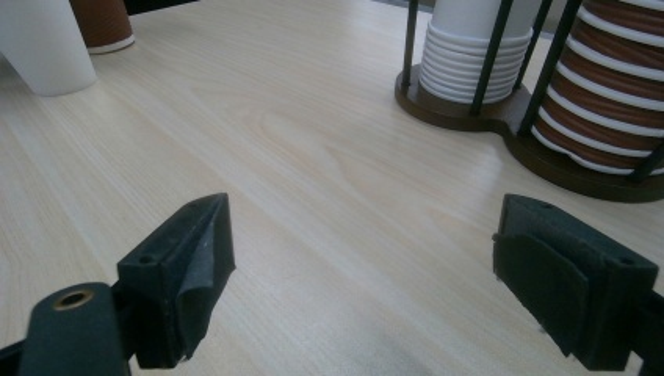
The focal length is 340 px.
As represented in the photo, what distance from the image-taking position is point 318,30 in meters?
0.431

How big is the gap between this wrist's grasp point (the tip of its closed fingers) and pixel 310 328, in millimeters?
64

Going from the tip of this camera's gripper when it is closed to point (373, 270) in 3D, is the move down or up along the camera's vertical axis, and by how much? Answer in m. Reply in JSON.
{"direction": "down", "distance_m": 0.034}

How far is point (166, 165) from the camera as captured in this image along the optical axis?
0.229 metres

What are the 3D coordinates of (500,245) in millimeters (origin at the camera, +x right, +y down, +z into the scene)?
(47, 16, 94)

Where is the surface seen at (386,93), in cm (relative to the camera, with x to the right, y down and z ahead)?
(4.9, -8.4, 30.3)

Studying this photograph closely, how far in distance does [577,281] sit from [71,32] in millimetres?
385

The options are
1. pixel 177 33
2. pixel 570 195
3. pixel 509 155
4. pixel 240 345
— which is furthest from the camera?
pixel 177 33

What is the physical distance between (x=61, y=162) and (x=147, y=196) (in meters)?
0.081

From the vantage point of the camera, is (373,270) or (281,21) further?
(281,21)

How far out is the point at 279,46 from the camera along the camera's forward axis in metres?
0.391

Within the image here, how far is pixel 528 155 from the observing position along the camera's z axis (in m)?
0.219

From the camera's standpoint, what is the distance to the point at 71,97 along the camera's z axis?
30.1 centimetres

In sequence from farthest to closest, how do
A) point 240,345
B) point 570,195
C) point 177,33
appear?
point 177,33
point 570,195
point 240,345

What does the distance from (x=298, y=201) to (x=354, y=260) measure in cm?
5.3

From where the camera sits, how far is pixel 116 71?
0.342m

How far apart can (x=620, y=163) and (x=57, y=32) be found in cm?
41.8

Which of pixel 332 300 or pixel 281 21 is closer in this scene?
pixel 332 300

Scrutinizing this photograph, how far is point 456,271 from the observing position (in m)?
0.165

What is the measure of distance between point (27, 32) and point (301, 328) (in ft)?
1.046

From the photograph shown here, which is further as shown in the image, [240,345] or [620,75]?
[620,75]

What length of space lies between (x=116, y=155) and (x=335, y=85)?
0.188 m

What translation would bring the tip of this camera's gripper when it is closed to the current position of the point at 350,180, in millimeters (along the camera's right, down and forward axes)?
(3, -11, 102)

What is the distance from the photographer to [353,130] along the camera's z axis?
0.845 feet

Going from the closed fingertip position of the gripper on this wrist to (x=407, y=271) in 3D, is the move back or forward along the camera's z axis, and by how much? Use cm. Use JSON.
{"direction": "forward", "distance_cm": 5.3}

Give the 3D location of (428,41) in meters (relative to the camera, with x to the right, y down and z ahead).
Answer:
(0.074, -0.112, 0.261)

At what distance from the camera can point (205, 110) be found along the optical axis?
283mm
